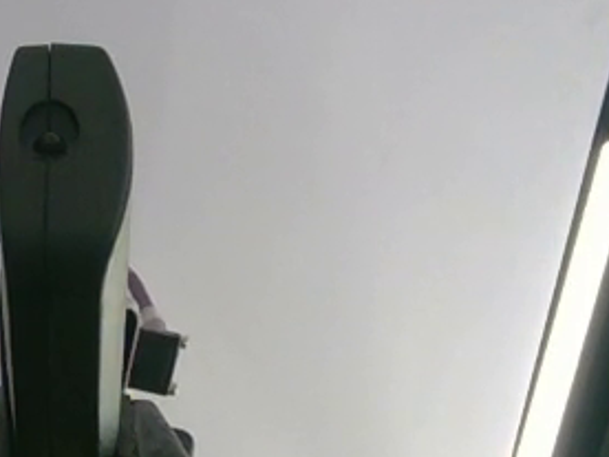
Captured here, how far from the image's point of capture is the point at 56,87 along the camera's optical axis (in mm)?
94

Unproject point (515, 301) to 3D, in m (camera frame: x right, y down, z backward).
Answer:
(0.194, 0.072, -0.983)

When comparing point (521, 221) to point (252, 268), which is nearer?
point (252, 268)

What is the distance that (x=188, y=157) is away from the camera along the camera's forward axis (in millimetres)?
804

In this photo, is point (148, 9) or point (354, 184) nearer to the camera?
point (148, 9)

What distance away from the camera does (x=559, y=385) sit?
101.81 inches

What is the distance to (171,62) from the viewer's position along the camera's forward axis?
77.9 cm

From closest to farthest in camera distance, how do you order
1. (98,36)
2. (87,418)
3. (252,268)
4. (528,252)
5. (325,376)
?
(87,418), (98,36), (252,268), (325,376), (528,252)

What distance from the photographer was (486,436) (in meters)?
1.007

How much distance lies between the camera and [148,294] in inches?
32.17

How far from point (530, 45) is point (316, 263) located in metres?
0.269

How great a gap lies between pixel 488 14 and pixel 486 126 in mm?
98

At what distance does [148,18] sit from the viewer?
0.763 metres

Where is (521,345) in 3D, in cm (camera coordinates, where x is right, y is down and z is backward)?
(20.4, 11.6, -99.9)

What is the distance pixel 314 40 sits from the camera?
83.0 centimetres

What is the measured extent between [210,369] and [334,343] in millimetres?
121

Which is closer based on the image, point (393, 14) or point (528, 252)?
point (393, 14)

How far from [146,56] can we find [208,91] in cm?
6.1

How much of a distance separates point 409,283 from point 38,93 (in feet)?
2.770

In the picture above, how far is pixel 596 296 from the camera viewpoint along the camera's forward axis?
2.536 metres

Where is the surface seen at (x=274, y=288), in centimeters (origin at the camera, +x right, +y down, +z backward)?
(-3.0, 5.4, -86.7)

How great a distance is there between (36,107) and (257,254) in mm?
760

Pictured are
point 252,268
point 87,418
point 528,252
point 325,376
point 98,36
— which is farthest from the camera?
point 528,252
